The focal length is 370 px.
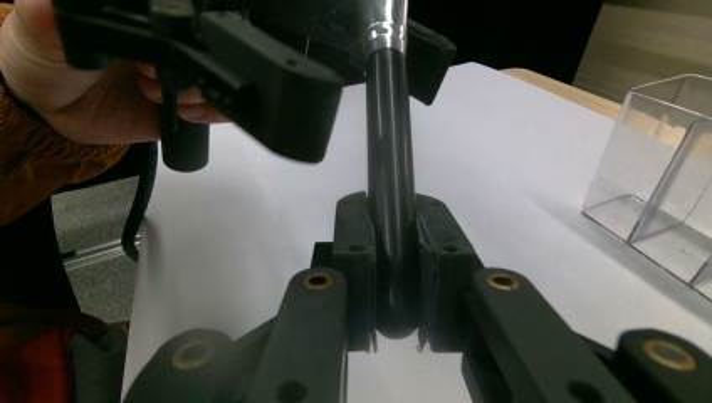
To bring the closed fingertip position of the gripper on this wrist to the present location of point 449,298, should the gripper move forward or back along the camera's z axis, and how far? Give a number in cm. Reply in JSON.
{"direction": "back", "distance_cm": 4.4}

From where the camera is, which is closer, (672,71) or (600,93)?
(672,71)

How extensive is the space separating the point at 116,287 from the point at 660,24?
192.4cm

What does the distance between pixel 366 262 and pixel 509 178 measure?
296mm

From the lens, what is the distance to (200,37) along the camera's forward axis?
84 mm

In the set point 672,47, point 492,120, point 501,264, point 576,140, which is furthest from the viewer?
point 672,47

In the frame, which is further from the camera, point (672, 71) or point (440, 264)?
point (672, 71)

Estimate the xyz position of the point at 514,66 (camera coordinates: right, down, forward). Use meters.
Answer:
(0.497, -0.418, 1.120)

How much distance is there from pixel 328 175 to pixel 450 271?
0.286 metres

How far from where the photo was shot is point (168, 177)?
0.357 metres

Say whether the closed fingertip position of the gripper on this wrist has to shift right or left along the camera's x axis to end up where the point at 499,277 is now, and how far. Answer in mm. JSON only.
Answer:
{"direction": "right", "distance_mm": 17}

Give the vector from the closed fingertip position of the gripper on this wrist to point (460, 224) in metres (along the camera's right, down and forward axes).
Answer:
(0.074, 0.010, 0.172)

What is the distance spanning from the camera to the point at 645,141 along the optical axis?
0.226m

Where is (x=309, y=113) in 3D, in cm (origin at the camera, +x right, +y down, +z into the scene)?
(-0.9, -1.9, 7.7)

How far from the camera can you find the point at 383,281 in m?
0.079

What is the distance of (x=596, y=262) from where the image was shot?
0.803 ft

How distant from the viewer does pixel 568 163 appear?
34.3cm

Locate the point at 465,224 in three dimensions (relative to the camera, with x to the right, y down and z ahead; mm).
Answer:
(87, 18, 284)

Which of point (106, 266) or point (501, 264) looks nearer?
point (501, 264)

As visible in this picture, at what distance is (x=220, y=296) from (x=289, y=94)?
0.653 ft

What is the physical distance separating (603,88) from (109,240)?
75.75 inches

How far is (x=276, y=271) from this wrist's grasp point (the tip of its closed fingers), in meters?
0.161

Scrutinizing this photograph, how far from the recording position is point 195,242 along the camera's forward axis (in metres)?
0.281

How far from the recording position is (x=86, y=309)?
1.025 metres

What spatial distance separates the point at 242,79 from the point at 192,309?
7.69 inches

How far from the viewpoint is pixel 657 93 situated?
9.44 inches

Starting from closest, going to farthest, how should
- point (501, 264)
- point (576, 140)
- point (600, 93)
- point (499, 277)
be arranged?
1. point (499, 277)
2. point (501, 264)
3. point (576, 140)
4. point (600, 93)
